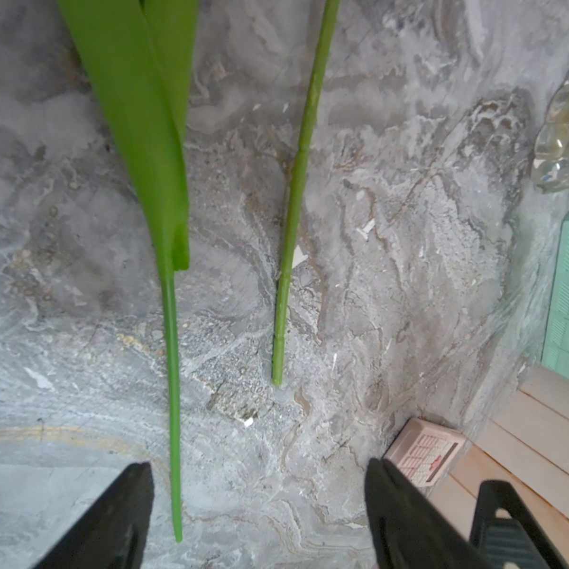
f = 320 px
With the gripper as reference, the green stem near [328, 22] sits to the right.
Counting only the direction the gripper points, the green stem near [328, 22] is ahead of the jaw tips by 77 millimeters.
